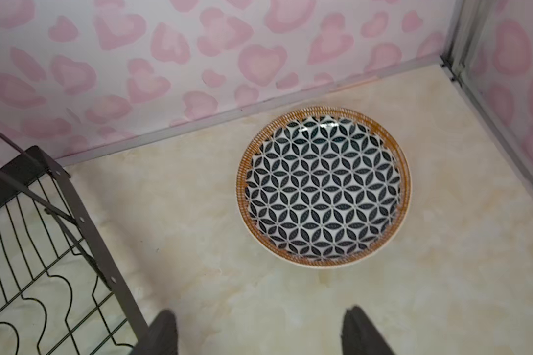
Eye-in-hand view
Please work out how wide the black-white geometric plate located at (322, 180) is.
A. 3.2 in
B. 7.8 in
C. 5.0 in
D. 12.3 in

B

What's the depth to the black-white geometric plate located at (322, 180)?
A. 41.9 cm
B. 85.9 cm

A

